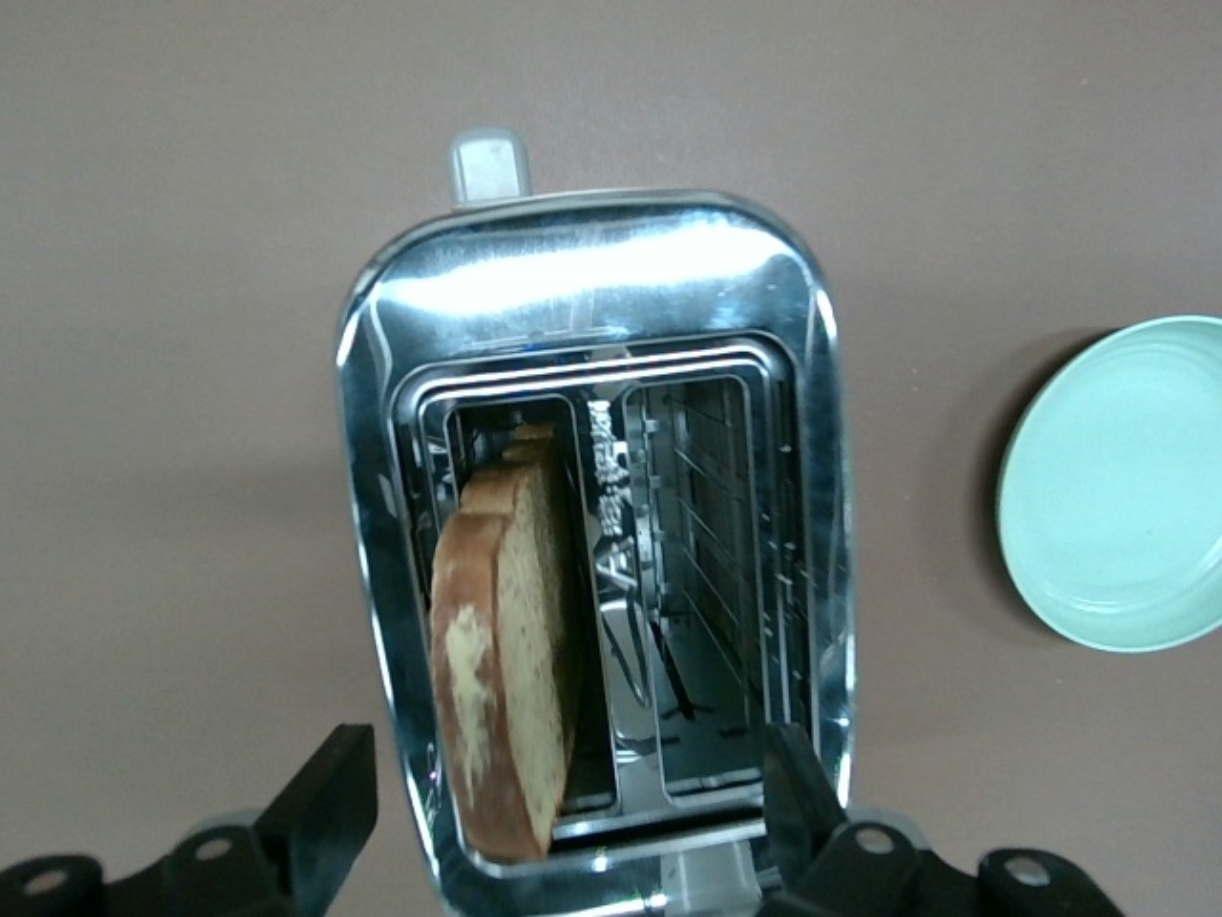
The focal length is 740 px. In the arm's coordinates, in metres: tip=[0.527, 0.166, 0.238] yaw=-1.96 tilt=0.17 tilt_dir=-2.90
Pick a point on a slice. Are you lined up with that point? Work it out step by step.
Slice: pixel (506, 669)
Spot straight below the gripper: (560, 599)
Error right in the picture ≈ -0.014 m
Error up in the picture ≈ 0.006 m (as if seen from straight overhead; perspective puts the point's pixel below the landing spot)
Picture right, in the arm's axes = (cos(yaw), sin(yaw)) = (cos(-1.96), sin(-1.96)) = (-0.379, -0.925)
Picture up, in the arm's axes = (-sin(yaw), cos(yaw)) = (0.925, -0.379)
Move = error right × picture right + error up × picture up = -0.014 × (-0.379, -0.925) + 0.006 × (0.925, -0.379) = (0.011, 0.011) m
Target = tip + move = (0.527, 0.166) + (0.011, 0.011) = (0.538, 0.177) m
Distance to move = √(0.011² + 0.011²) = 0.016 m
Lined up (within 0.02 m)? 0.016 < 0.02, so yes
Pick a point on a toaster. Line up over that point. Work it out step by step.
Toaster: pixel (652, 323)
Spot straight below the gripper: (560, 599)
Error right in the picture ≈ 0.028 m
Error up in the picture ≈ 0.089 m
Picture right, in the arm's axes = (cos(yaw), sin(yaw)) = (cos(-1.96), sin(-1.96)) = (-0.379, -0.925)
Picture up, in the arm's axes = (-sin(yaw), cos(yaw)) = (0.925, -0.379)
Move = error right × picture right + error up × picture up = 0.028 × (-0.379, -0.925) + 0.089 × (0.925, -0.379) = (0.072, -0.060) m
Target = tip + move = (0.527, 0.166) + (0.072, -0.060) = (0.599, 0.106) m
Distance to move = √(0.072² + (-0.060)²) = 0.094 m
Lined up before moving (within 0.02 m)? 0.094 ≥ 0.02, so no
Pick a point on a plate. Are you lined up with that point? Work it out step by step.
Plate: pixel (1110, 497)
Spot straight below the gripper: (560, 599)
Error right in the picture ≈ 0.331 m
Error up in the picture ≈ -0.023 m (as if seen from straight overhead; perspective puts the point's pixel above the landing spot)
Picture right, in the arm's axes = (cos(yaw), sin(yaw)) = (cos(-1.96), sin(-1.96)) = (-0.379, -0.925)
Picture up, in the arm's axes = (-sin(yaw), cos(yaw)) = (0.925, -0.379)
Move = error right × picture right + error up × picture up = 0.331 × (-0.379, -0.925) + (-0.023) × (0.925, -0.379) = (-0.147, -0.297) m
Target = tip + move = (0.527, 0.166) + (-0.147, -0.297) = (0.380, -0.131) m
Distance to move = √((-0.147)² + (-0.297)²) = 0.331 m
Lined up (within 0.02 m)? 0.331 ≥ 0.02, so no
